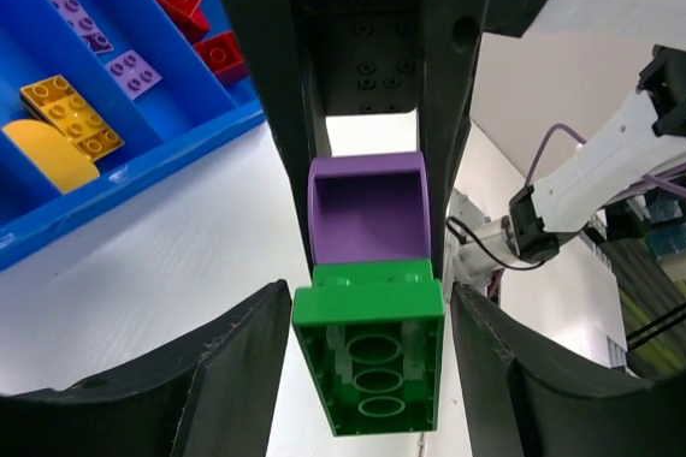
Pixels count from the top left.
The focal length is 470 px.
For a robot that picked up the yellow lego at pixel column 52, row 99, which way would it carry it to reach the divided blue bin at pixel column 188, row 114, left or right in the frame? right
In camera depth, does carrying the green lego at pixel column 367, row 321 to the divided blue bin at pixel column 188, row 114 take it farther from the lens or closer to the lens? farther
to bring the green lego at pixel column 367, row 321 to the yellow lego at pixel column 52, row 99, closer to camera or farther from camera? farther
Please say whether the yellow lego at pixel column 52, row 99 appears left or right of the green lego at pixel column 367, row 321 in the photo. left
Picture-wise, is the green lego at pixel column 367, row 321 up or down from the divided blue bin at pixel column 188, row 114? down
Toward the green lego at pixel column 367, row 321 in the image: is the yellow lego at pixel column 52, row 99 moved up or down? down
